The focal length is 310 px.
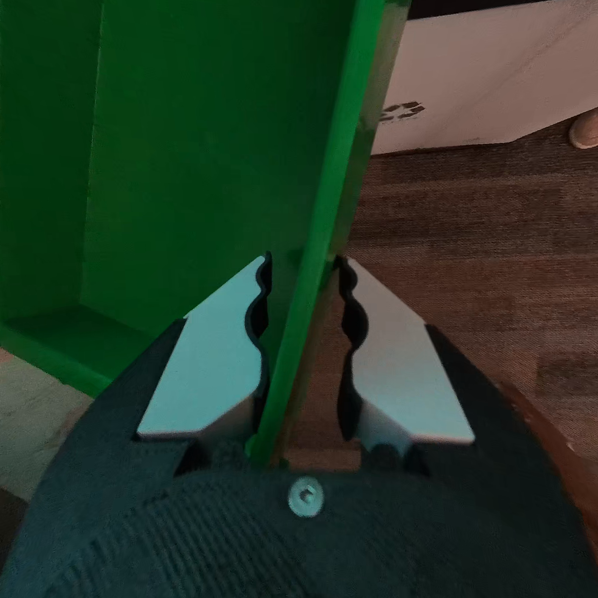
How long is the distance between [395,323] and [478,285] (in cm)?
107.3

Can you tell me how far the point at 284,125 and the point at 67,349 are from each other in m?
0.180

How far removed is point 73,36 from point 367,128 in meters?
0.194

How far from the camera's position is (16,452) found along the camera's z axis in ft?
0.944

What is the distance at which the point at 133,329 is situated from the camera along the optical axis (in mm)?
216

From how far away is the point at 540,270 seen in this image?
0.959 meters

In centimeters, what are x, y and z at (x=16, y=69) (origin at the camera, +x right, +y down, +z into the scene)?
(-14.8, -12.1, 16.0)

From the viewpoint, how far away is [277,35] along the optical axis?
14.9 cm

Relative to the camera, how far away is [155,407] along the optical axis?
0.070 m

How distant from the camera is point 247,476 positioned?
0.054 metres

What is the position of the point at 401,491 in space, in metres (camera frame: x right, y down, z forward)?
(0.017, 0.032, 0.052)

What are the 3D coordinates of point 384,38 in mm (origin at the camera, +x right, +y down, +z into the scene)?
(22, -67, 75)

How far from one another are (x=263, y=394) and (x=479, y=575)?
48mm

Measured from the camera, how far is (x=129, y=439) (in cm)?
6.5

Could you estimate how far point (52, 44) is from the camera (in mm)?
168

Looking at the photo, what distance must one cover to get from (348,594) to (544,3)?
15.63 inches

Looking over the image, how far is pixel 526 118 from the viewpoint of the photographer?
23.94 inches
